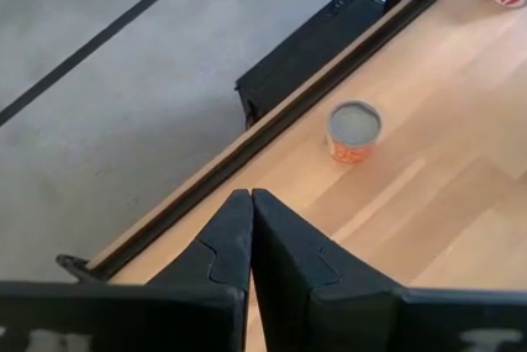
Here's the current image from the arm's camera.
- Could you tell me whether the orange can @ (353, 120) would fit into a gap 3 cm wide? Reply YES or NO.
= NO
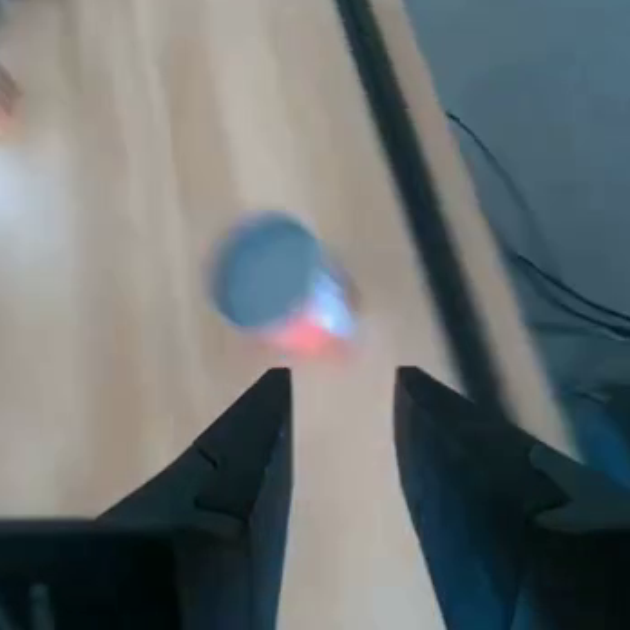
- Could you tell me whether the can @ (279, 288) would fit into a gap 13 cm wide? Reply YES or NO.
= YES
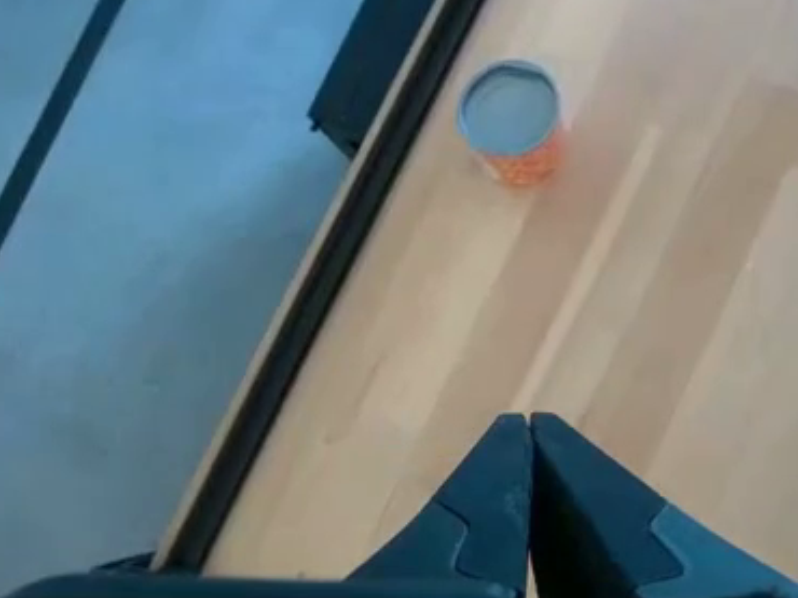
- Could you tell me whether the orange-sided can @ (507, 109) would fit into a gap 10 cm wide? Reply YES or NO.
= YES
